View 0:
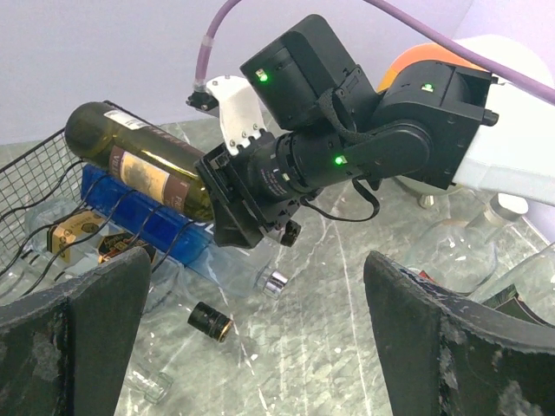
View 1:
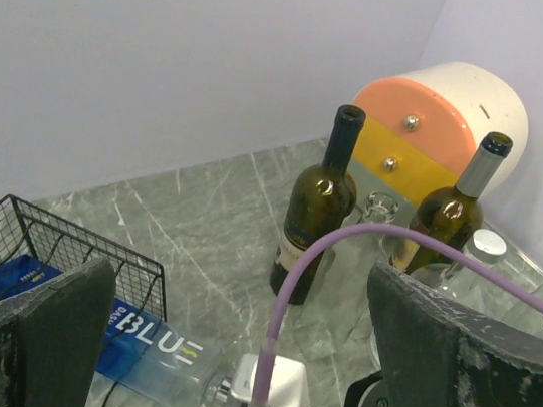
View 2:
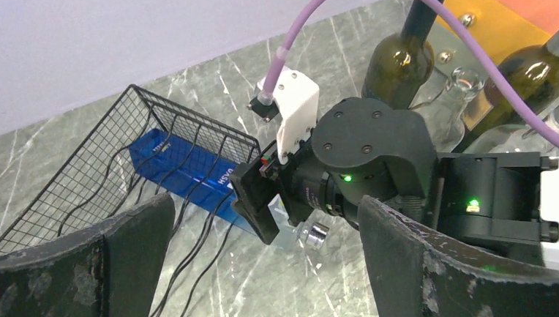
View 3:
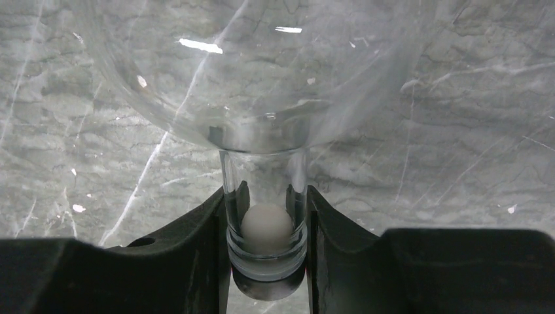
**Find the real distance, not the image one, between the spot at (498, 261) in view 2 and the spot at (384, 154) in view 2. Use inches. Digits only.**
4.7

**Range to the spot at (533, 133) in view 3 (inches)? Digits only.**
5.6

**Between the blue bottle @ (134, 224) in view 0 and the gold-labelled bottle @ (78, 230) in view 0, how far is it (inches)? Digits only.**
2.8

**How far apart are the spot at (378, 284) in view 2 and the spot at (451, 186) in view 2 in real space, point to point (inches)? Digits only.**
5.7

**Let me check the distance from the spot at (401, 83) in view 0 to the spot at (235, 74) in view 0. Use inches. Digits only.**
18.9

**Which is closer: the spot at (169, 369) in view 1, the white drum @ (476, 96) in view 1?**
spot at (169, 369) in view 1

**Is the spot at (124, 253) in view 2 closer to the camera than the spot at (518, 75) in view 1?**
yes

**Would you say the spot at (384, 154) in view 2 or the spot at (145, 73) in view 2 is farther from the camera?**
spot at (145, 73) in view 2

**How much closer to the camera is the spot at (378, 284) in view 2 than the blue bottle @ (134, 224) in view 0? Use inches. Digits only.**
14.6

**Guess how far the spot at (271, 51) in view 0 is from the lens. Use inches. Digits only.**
10.2

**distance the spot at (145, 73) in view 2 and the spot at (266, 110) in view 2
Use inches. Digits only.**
17.1

